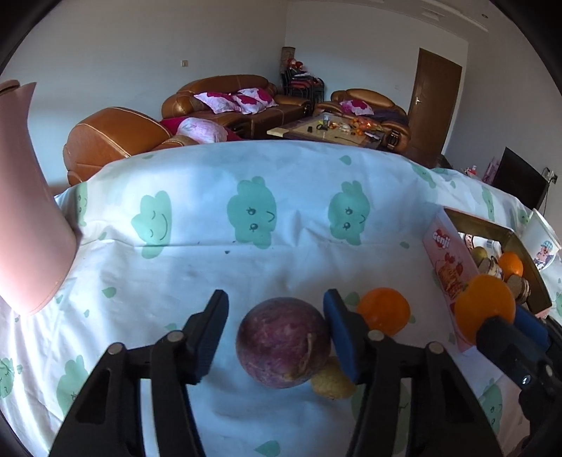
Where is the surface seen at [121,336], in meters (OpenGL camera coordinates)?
(-0.106, -0.067, -0.110)

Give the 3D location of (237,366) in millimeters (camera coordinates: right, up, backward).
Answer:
(-22, -77, -114)

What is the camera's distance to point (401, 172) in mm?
201

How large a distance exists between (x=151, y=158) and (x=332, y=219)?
0.197 metres

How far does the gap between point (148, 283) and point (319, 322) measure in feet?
0.442

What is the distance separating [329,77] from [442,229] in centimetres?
438.5

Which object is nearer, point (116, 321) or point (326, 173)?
point (116, 321)

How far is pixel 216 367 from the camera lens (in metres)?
0.112

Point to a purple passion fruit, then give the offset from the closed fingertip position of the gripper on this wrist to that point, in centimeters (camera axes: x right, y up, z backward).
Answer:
(282, 343), offset (0.4, -1.1, 4.3)

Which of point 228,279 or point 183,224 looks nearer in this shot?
point 228,279

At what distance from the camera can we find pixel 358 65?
276.2 cm

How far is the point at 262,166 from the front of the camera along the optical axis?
18.6 cm

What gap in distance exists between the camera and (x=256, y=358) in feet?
0.294

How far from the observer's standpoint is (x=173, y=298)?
0.144 metres

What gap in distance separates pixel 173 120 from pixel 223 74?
2024 mm

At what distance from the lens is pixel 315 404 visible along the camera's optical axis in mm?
98

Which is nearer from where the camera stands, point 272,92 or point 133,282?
point 133,282

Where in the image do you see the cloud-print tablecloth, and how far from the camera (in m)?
(287, 218), 0.194 m

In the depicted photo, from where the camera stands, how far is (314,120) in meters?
1.814
